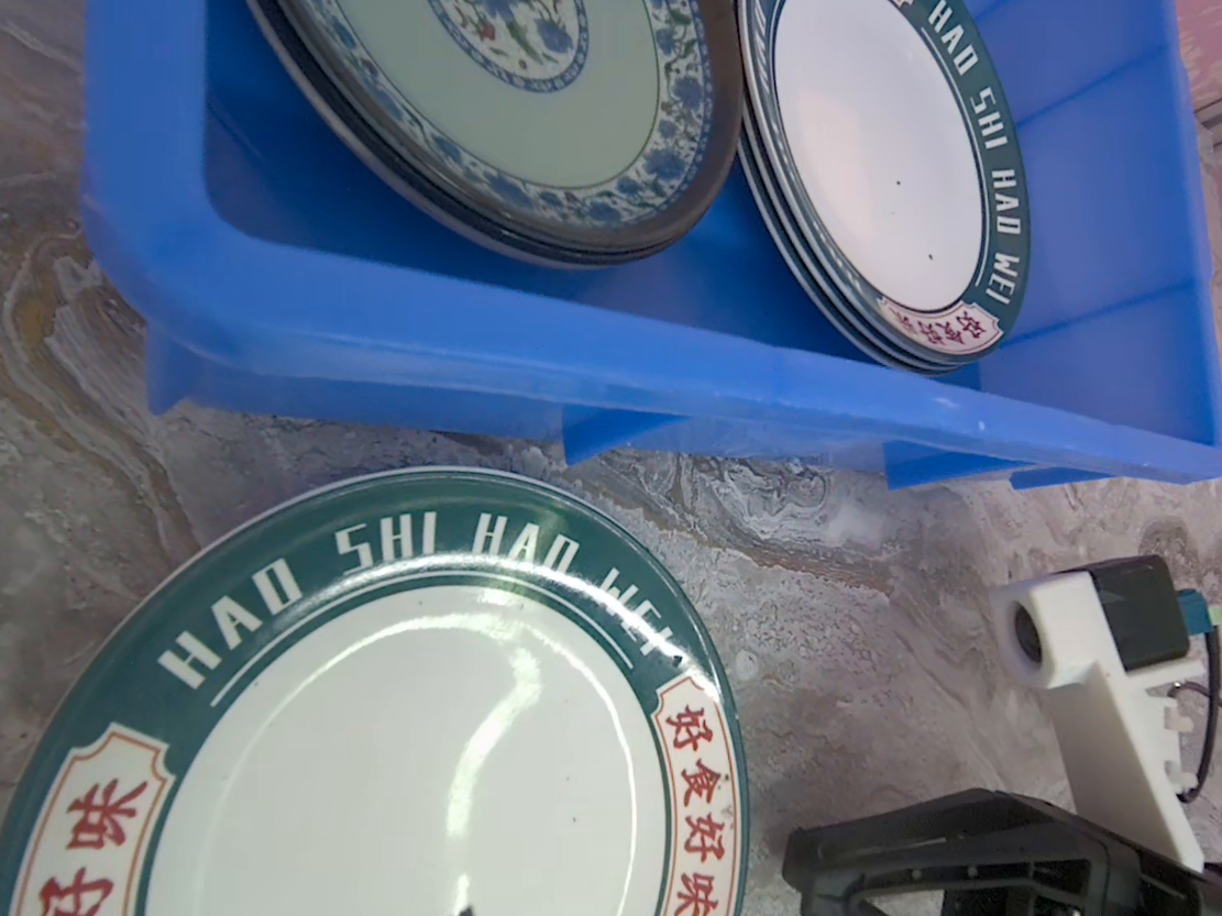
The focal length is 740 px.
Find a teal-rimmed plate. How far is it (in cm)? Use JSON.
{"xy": [403, 716], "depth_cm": 18.7}
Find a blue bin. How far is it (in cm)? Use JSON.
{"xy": [315, 304], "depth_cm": 9.5}
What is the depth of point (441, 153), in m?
0.178
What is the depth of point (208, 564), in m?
0.155
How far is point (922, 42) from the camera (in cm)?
32.5
